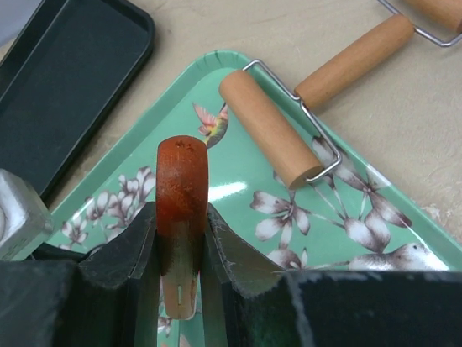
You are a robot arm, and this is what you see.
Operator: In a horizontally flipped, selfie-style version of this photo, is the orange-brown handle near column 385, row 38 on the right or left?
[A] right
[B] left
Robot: B
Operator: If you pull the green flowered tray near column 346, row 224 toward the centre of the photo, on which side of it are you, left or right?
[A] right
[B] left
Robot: B
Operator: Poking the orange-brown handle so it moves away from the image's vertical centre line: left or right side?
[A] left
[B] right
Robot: A
